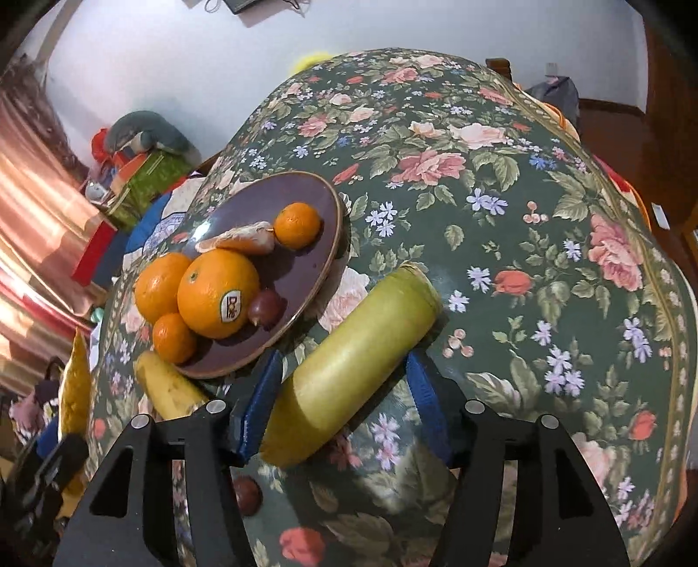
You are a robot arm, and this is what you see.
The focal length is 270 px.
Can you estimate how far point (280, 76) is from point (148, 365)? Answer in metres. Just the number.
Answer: 1.416
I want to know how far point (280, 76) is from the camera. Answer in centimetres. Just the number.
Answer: 101.5
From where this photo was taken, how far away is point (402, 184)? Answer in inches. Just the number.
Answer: 7.3
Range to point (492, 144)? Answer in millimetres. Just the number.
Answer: 183
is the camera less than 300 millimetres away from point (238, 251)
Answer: yes
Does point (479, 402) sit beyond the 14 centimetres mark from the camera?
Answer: no
